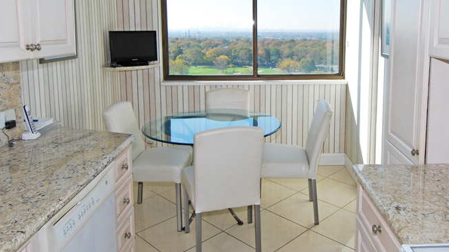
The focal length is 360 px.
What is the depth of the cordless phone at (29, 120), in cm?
199.2
